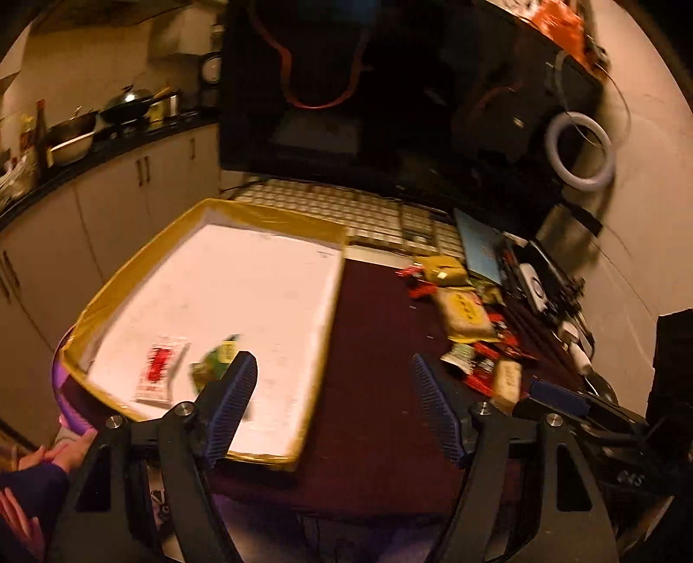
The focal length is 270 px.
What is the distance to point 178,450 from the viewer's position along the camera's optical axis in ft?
0.172

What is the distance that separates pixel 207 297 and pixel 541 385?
0.337 m

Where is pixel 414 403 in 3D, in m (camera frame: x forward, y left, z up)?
(0.225, -0.074, -0.112)

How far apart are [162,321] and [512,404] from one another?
1.254 ft

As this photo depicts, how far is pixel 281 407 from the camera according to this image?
0.199m

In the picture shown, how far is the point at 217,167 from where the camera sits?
151.2 cm

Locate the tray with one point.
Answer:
(130, 260)

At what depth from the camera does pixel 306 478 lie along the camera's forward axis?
0.158m

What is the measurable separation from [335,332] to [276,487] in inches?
6.60

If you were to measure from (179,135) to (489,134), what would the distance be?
1.380 metres

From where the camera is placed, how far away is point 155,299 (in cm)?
25.2

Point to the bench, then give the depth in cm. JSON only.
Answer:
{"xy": [381, 347], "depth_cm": 27.3}

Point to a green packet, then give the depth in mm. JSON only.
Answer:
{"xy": [214, 363], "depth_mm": 180}

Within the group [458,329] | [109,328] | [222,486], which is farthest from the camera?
[458,329]

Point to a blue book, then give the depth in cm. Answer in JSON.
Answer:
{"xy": [480, 249], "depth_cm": 43.0}

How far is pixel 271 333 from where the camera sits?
0.842 feet

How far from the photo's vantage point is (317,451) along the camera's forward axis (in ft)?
0.582

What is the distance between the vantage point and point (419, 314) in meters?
0.323

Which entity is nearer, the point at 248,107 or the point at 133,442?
the point at 133,442

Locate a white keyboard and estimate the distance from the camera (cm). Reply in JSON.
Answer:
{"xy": [346, 212], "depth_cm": 43.7}

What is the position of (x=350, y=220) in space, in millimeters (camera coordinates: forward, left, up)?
(427, -24, 103)

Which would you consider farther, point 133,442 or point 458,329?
point 458,329
